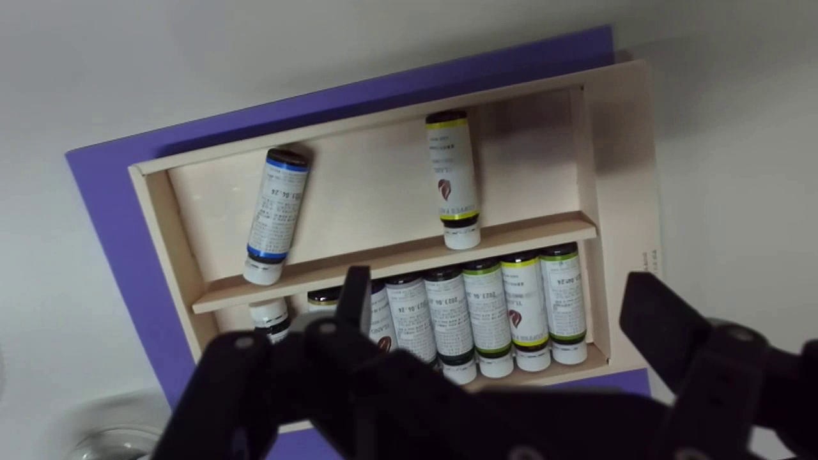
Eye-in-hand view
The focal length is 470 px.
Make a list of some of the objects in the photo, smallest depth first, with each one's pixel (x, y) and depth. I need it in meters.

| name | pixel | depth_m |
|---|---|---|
| small labeled bottle | [448, 139] | 0.258 |
| small labeled bottle | [280, 195] | 0.261 |
| purple board | [101, 175] | 0.280 |
| small labeled bottle | [561, 269] | 0.283 |
| small labeled bottle | [271, 318] | 0.283 |
| small labeled bottle | [445, 286] | 0.284 |
| small labeled bottle | [523, 282] | 0.284 |
| small labeled bottle | [483, 278] | 0.284 |
| small labeled bottle | [408, 301] | 0.284 |
| wooden box | [570, 157] | 0.286 |

